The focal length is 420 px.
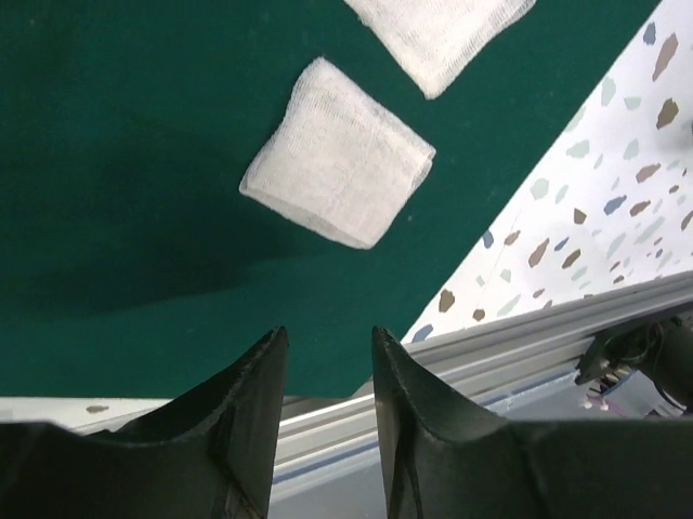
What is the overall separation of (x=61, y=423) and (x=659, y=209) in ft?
1.222

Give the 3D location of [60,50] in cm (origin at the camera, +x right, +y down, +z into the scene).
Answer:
(-7.1, -5.2, 10.1)

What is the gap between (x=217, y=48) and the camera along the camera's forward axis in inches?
4.55

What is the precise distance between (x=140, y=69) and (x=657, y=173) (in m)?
0.292

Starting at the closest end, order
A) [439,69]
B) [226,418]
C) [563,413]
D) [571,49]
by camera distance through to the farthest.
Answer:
[226,418], [439,69], [571,49], [563,413]

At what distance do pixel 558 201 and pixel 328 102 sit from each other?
0.513ft

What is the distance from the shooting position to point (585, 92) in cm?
18.9

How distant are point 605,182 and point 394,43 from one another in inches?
6.79

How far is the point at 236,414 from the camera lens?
0.079m

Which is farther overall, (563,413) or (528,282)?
(563,413)

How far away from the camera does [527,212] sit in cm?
22.8

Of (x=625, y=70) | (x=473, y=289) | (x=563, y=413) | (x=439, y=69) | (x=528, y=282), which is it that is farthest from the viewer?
(x=563, y=413)

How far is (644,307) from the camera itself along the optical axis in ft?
1.300

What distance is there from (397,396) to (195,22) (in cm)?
10.7

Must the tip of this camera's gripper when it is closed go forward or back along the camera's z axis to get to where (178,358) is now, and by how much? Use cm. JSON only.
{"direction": "forward", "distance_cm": 2.9}

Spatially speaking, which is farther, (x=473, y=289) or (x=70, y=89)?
(x=473, y=289)

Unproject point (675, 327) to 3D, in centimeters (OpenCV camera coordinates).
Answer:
(32.1, 6.4, 41.6)

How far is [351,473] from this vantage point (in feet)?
1.042

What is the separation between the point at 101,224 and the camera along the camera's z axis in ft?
0.427

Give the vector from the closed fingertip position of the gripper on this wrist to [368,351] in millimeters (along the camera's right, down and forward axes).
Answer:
(17, 25, 87)

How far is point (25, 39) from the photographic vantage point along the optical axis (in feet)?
0.320

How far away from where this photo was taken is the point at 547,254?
0.262 m

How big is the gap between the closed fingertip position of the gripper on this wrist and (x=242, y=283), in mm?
44

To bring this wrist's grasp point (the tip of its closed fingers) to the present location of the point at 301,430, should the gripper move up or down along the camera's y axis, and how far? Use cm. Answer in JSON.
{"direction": "down", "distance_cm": 7.8}

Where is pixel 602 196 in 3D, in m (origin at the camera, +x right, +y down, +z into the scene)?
(0.149, -0.040, 0.251)

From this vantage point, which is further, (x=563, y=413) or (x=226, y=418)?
(x=563, y=413)

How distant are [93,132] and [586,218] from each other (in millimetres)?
258
